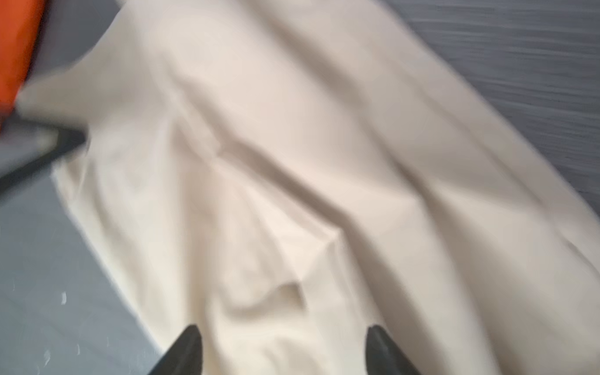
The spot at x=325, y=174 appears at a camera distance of 0.204 meters.
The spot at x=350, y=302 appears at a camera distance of 0.181 meters.
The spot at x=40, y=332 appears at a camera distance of 0.285 meters.
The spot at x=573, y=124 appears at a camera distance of 0.182 meters.
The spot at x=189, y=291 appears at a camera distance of 0.239 meters.
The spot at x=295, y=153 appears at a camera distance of 0.209 meters.
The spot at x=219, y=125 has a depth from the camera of 0.226 meters.
